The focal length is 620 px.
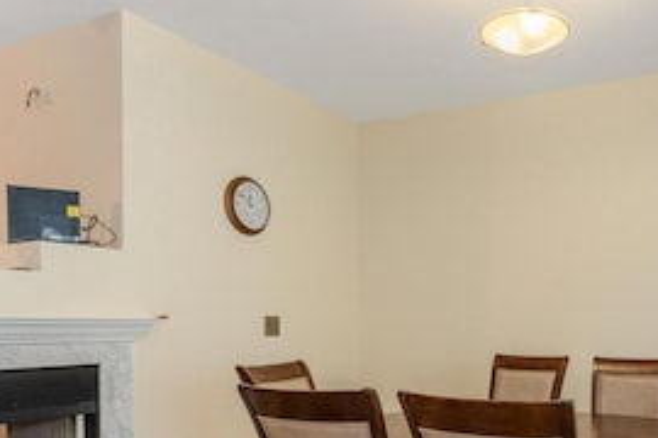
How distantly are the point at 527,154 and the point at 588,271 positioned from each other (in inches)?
33.0

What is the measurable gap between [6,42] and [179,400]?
2010mm

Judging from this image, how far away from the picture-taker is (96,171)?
332cm

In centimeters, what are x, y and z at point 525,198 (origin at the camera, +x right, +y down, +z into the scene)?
(123, -13, 375)

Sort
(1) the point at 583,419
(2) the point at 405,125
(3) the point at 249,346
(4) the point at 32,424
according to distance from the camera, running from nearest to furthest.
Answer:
(1) the point at 583,419 → (4) the point at 32,424 → (3) the point at 249,346 → (2) the point at 405,125

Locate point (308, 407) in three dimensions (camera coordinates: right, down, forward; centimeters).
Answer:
(-5, 51, 168)

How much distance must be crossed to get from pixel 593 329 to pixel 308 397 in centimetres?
230

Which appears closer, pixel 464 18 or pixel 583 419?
pixel 583 419

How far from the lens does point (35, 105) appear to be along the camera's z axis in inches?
144

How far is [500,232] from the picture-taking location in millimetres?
3829

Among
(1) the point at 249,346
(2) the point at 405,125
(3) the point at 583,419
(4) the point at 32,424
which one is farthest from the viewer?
(2) the point at 405,125

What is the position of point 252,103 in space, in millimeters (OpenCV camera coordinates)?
(-369, -618, 3882)

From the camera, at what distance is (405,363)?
4.14 meters

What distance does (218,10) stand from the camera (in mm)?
3215

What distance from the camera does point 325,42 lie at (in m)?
3.42

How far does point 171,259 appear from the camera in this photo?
3.34 m

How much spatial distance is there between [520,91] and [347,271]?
1659mm

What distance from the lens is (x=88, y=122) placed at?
3.40m

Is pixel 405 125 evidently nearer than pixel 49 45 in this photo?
No

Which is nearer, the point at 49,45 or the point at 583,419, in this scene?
the point at 583,419

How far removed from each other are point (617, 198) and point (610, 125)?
17.1 inches

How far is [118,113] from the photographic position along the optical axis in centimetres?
326

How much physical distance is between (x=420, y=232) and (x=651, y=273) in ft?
5.17
